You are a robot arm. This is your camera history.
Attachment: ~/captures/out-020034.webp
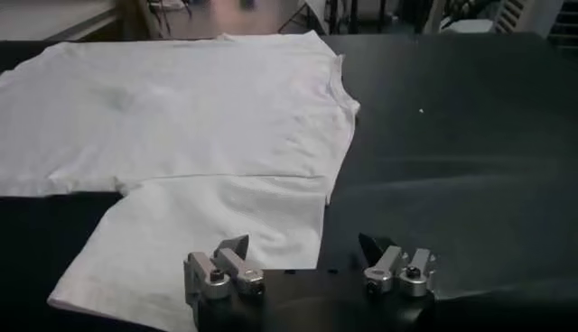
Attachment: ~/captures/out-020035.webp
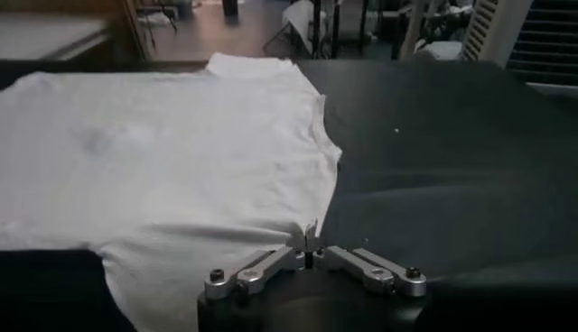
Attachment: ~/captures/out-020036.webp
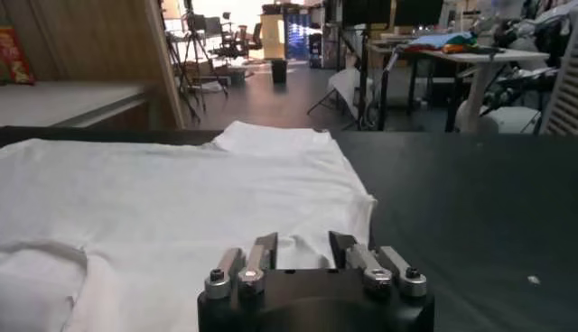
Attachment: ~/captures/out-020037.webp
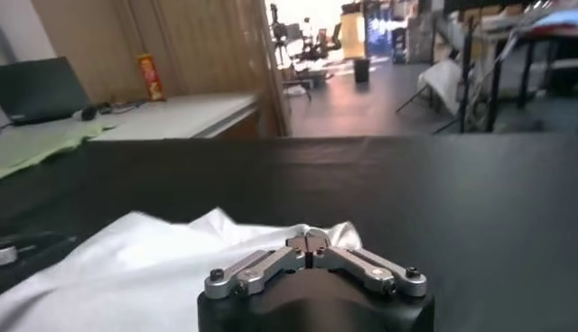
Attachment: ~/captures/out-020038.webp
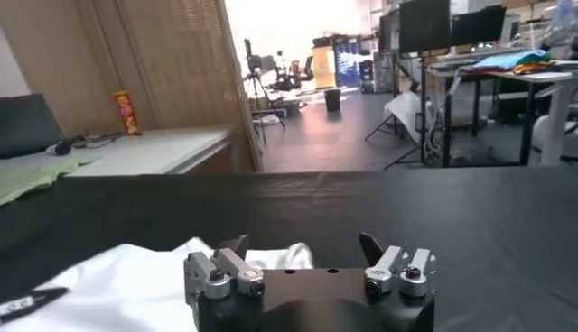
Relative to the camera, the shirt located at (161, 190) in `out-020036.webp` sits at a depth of 38.2 centimeters.
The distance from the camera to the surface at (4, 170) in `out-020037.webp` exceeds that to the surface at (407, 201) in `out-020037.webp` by 38.2 centimeters.
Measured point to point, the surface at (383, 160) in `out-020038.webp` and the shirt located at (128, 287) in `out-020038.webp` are 264.1 centimeters apart.
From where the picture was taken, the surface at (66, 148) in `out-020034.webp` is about 37.1 centimeters away.
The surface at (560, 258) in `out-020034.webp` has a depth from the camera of 23.1 centimeters.
